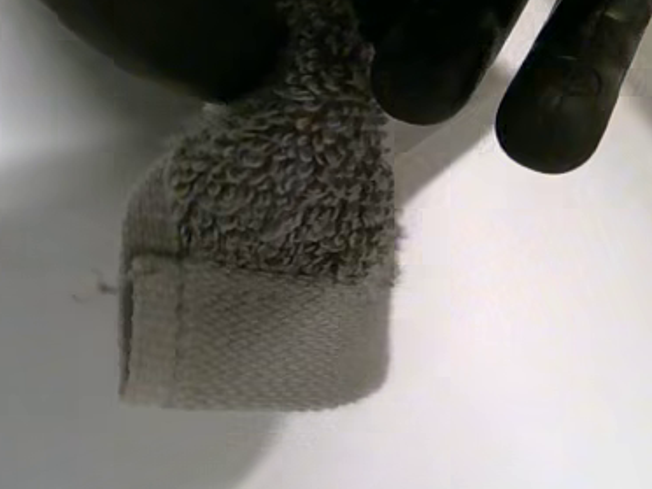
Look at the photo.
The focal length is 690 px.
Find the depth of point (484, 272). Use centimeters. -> 34.4
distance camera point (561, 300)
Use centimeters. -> 37.4
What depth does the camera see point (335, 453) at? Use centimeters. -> 24.2
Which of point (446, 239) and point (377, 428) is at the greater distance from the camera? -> point (446, 239)
